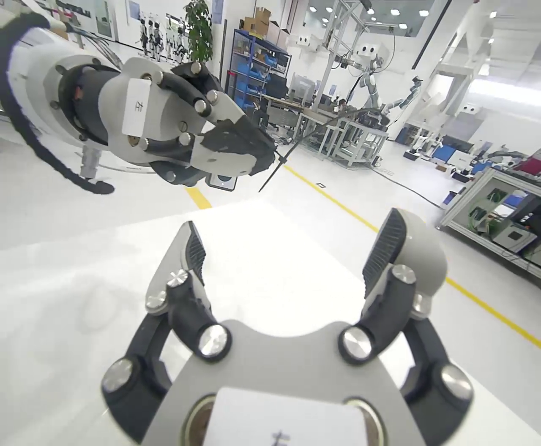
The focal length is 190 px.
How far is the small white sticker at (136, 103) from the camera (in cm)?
13.0
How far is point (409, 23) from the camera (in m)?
4.46
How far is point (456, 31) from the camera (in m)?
4.11
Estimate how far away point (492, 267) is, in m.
2.19
